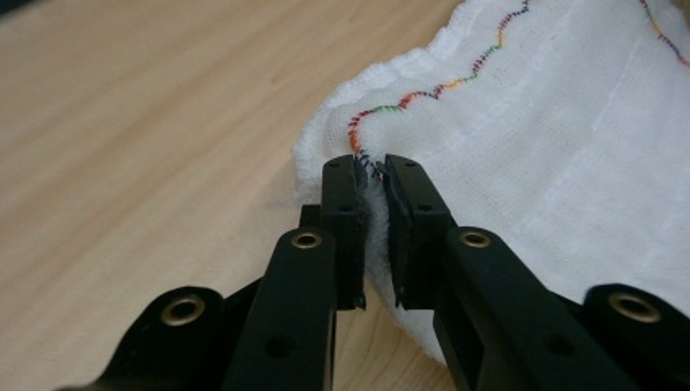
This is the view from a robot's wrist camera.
[request] For this image, determine the depth of the surface at (576, 199). Use centimetres. Round it. Reply in plain English.
[reply] The distance from the camera to the surface at (576, 199) comes out to 15 centimetres.
[request] In this picture, how far from the camera is the surface at (536, 142) in centimetres? Round it. Reply in plain English.
[reply] Seen from the camera, the surface at (536, 142) lies at a depth of 16 centimetres.
[request] how far is it the surface at (567, 349) to the surface at (492, 256)
Use centimetres. Round it. Reply in plain English.
[reply] The direct distance between the surface at (567, 349) and the surface at (492, 256) works out to 2 centimetres.
[request] The surface at (567, 349) vs the surface at (150, 36): is the first one nearer the camera? (yes/no)
[reply] Yes
[request] How long would a straight line from the surface at (52, 162) to the surface at (576, 199) be in centimetres? Round it. Reply in plain English.
[reply] The vector from the surface at (52, 162) to the surface at (576, 199) has a length of 25 centimetres.
[request] Estimate the distance from the camera to the surface at (492, 256). Use centimetres. Round it. Reply in plain English.
[reply] Relative to the camera, the surface at (492, 256) sits at a depth of 7 centimetres.
[request] What distance separates the surface at (150, 36) from the surface at (30, 65) in centimetres? Round it. Reply in plain English.
[reply] The surface at (150, 36) and the surface at (30, 65) are 7 centimetres apart.
